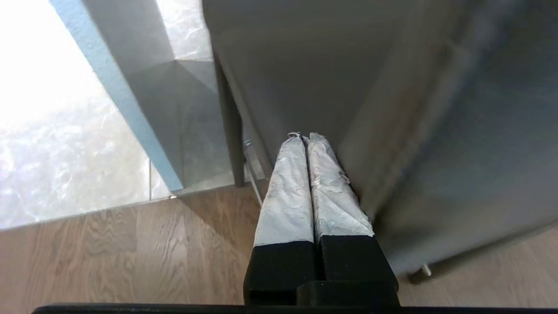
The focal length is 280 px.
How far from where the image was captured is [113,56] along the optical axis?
454 millimetres

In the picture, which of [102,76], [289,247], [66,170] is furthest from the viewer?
[66,170]

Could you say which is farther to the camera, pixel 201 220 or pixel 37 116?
pixel 37 116

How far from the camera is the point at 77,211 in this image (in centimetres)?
81.4

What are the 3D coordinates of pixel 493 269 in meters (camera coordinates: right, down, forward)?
(0.618, 0.314, 0.803)

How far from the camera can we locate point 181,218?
82.3 cm

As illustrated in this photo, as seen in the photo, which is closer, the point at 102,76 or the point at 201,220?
the point at 102,76

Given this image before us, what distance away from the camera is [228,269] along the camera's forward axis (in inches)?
29.92

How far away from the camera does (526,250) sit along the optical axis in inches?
32.92

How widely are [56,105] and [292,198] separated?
4.058 feet

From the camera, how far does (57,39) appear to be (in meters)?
1.20

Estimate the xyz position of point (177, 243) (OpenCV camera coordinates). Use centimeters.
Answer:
(-28.2, 23.2, 78.6)

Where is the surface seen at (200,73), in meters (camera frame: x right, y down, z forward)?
(-0.314, -0.348, 1.144)

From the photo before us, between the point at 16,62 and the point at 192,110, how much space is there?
29.47 inches

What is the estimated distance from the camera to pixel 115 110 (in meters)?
1.02

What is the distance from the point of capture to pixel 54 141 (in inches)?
36.77

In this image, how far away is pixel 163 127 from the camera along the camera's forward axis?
0.73 m

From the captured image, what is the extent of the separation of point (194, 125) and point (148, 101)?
0.38m

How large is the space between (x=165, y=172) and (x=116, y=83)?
32.2 cm

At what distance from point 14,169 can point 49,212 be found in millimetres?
209

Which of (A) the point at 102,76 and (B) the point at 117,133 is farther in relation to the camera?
(B) the point at 117,133

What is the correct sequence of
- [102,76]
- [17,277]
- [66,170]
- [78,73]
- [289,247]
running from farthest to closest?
[78,73]
[66,170]
[17,277]
[102,76]
[289,247]

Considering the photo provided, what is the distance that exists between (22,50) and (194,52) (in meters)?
0.69
